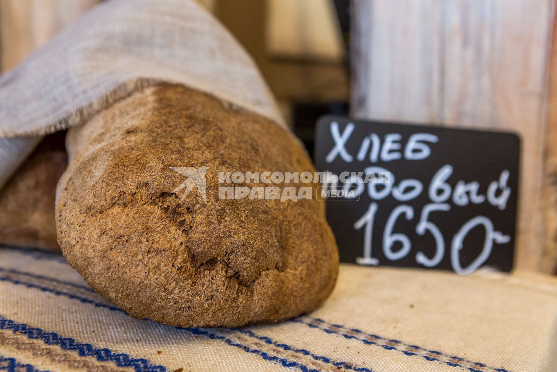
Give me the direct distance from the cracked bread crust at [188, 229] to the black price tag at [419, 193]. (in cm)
roughly 21.0 centimeters
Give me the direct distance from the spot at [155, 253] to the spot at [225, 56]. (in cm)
roughly 20.2 centimeters
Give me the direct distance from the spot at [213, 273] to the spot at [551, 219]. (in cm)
roughly 31.0 centimeters
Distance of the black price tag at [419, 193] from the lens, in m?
roughly 0.444 meters
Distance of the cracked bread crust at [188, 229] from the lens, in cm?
roughly 29.9 centimeters
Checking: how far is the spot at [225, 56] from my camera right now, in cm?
roughly 44.2 centimeters
